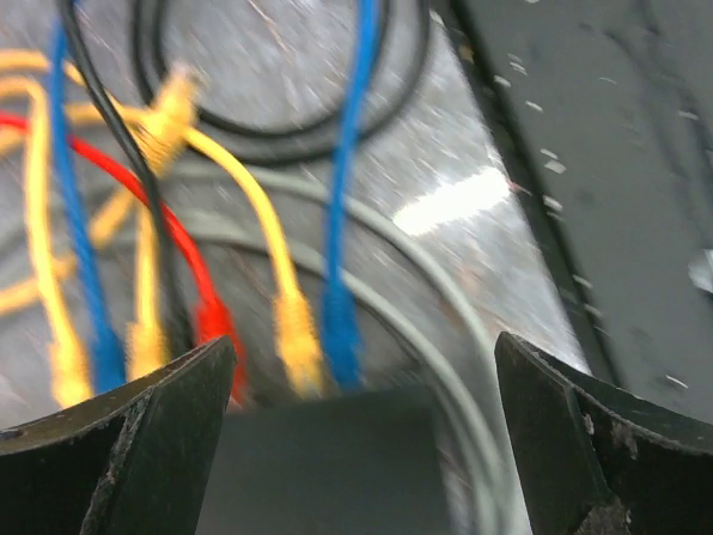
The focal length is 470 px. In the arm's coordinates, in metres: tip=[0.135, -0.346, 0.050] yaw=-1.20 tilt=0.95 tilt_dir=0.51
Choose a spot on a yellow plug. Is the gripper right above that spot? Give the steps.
Yellow plug: pixel (299, 352)
Where the gripper would land: (385, 340)
Gap right in the image ~ -0.027 m
Gap up in the image ~ -0.003 m
Image right, in the arm's axes = (cos(yaw), sin(yaw)) = (cos(-1.20), sin(-1.20)) = (0.362, -0.932)
Image up, in the arm's axes = (-sin(yaw), cos(yaw)) = (0.932, 0.362)
Move = gap right * image right + gap up * image up = -0.027 * (0.362, -0.932) + (-0.003) * (0.932, 0.362) = (-0.013, 0.024) m
Target = tip + move = (0.135, -0.346) + (-0.013, 0.024) = (0.122, -0.322) m
Length of the move = sqrt((-0.013)**2 + 0.024**2) = 0.027 m
Lined up (within 0.02 m)? 0.027 >= 0.02, so no
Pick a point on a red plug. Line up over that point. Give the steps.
Red plug: pixel (214, 322)
Where the gripper would land: (385, 340)
Gap right in the image ~ -0.066 m
Gap up in the image ~ 0.007 m
Image right, in the arm's axes = (cos(yaw), sin(yaw)) = (cos(-1.20), sin(-1.20)) = (0.362, -0.932)
Image up, in the arm's axes = (-sin(yaw), cos(yaw)) = (0.932, 0.362)
Move = gap right * image right + gap up * image up = -0.066 * (0.362, -0.932) + 0.007 * (0.932, 0.362) = (-0.017, 0.064) m
Target = tip + move = (0.135, -0.346) + (-0.017, 0.064) = (0.118, -0.282) m
Length of the move = sqrt((-0.017)**2 + 0.064**2) = 0.066 m
Already lined up (within 0.02 m)? 0.066 >= 0.02, so no
